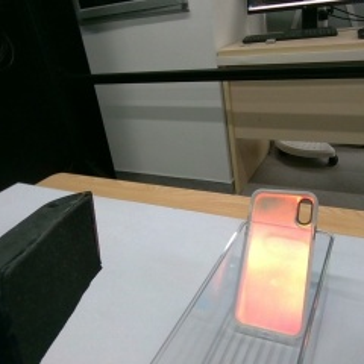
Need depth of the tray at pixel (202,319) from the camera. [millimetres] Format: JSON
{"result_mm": 294}
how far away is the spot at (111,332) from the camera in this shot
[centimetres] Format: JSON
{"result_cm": 35.8}
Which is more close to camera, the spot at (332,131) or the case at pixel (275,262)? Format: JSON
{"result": "case at pixel (275,262)"}
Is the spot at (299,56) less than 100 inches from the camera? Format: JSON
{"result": true}
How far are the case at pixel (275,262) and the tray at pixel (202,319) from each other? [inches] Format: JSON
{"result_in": 3.7}
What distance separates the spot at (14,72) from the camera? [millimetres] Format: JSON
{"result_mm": 1555}
